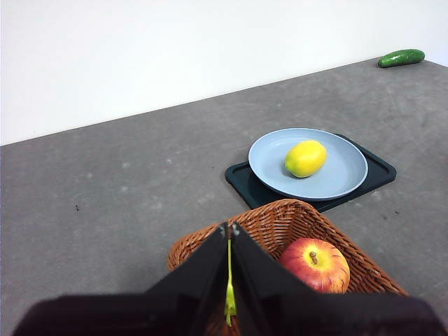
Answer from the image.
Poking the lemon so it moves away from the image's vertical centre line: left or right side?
Left
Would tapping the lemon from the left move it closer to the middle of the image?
No
